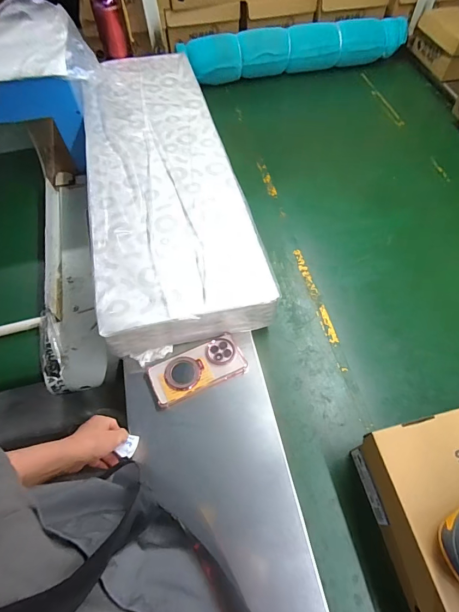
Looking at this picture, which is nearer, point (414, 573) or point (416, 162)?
point (414, 573)

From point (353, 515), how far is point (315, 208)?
0.676 metres

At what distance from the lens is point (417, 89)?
1168mm

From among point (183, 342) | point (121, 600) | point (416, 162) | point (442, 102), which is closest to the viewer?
point (121, 600)

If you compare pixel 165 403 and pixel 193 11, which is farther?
pixel 193 11

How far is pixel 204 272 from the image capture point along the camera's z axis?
1.999 feet

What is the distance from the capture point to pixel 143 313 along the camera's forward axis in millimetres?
573

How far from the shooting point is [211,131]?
2.800ft

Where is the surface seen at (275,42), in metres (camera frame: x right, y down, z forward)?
(0.144, -0.815, 1.113)

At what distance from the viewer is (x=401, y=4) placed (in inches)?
47.99

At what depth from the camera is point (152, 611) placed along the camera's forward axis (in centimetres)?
18.2

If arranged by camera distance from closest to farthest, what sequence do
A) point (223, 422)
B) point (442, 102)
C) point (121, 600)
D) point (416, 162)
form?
1. point (121, 600)
2. point (223, 422)
3. point (416, 162)
4. point (442, 102)

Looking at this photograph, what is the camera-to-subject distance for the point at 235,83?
1.206 meters

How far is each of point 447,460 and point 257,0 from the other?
4.609 ft

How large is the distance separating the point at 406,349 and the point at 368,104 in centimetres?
85.7

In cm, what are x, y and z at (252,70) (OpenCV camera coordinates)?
(7.6, -76.1, 115.9)

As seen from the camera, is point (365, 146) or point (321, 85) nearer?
point (365, 146)

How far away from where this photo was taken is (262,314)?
0.618 meters

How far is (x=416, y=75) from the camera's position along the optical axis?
118.1 centimetres

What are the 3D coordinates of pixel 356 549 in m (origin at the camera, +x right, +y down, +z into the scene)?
(0.184, 0.355, 0.468)

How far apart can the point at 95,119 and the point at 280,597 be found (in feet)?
3.344

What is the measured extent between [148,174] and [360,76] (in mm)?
934

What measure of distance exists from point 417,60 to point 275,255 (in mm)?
995
